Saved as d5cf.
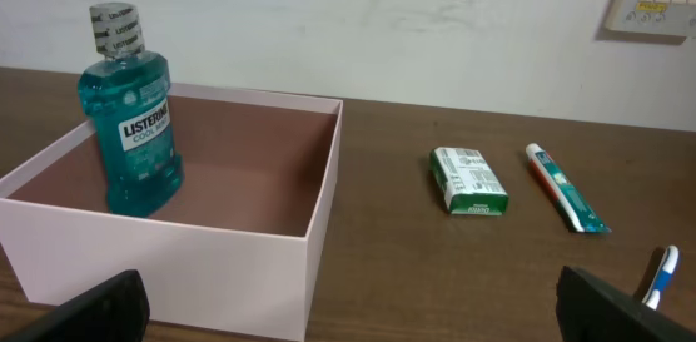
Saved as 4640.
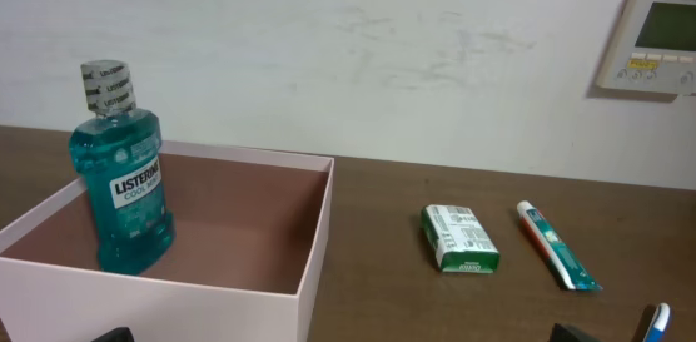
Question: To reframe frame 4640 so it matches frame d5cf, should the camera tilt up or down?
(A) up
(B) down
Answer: B

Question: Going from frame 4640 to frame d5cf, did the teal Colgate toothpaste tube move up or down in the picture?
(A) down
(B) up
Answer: B

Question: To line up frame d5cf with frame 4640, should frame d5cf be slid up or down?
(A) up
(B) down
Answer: B

